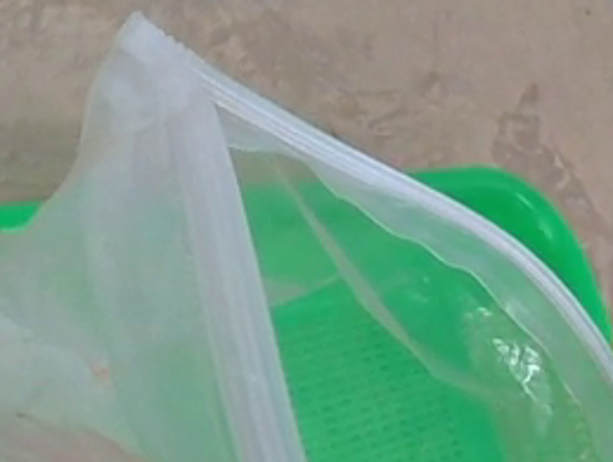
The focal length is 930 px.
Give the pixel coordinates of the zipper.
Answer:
(500, 242)

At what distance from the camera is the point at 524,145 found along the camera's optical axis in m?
0.672

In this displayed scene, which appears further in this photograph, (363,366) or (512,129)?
(512,129)

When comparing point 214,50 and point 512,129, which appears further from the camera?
point 512,129

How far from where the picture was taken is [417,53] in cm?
64.2

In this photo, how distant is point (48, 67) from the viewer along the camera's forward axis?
48.4cm

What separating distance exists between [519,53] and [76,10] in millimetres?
348

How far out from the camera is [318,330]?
0.513 m

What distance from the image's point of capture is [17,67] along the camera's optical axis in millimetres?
475

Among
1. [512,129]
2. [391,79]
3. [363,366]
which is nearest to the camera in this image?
[363,366]

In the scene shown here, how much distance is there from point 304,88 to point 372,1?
10.3cm

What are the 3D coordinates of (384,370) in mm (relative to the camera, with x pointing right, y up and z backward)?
(46, -81, -527)

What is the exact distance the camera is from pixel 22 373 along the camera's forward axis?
390 millimetres

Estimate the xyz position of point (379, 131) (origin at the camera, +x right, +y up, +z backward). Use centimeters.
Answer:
(4.8, 6.2, -59.6)

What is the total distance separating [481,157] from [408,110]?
0.066 meters

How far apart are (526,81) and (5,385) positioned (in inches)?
18.11

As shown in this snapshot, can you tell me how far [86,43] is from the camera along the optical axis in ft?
1.644

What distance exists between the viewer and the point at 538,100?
70.1 cm
